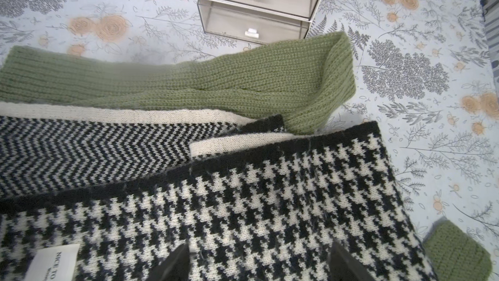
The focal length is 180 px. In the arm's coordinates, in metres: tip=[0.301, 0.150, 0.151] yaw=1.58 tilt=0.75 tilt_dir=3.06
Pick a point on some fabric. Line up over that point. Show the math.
Fabric: pixel (259, 207)
Going straight down, the gripper lands at: (252, 231)
Error right in the picture ~ 0.007 m
Error up in the picture ~ 0.023 m
Picture right, in the arm's axes = (cos(yaw), sin(yaw)) = (cos(1.58), sin(1.58)) = (-0.009, 1.000)
Picture up, in the arm's axes = (-sin(yaw), cos(yaw)) = (-1.000, -0.009)
Move = error right * picture right + error up * picture up = 0.007 * (-0.009, 1.000) + 0.023 * (-1.000, -0.009) = (-0.023, 0.007) m
Target = tip + move = (0.301, 0.150) + (-0.023, 0.007) = (0.278, 0.157) m
Distance to move = sqrt((-0.023)**2 + 0.007**2) = 0.024 m
Lined up already (within 0.02 m)? 0.024 >= 0.02, so no
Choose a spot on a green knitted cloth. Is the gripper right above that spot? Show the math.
Green knitted cloth: pixel (292, 78)
Going straight down, the gripper lands at: (252, 231)
Error right in the picture ~ 0.057 m
Error up in the picture ~ 0.195 m
Picture right, in the arm's axes = (cos(yaw), sin(yaw)) = (cos(1.58), sin(1.58)) = (-0.009, 1.000)
Picture up, in the arm's axes = (-sin(yaw), cos(yaw)) = (-1.000, -0.009)
Move = error right * picture right + error up * picture up = 0.057 * (-0.009, 1.000) + 0.195 * (-1.000, -0.009) = (-0.196, 0.055) m
Target = tip + move = (0.301, 0.150) + (-0.196, 0.055) = (0.105, 0.205) m
Distance to move = sqrt((-0.196)**2 + 0.055**2) = 0.204 m
Lined up (within 0.02 m)? 0.204 >= 0.02, so no
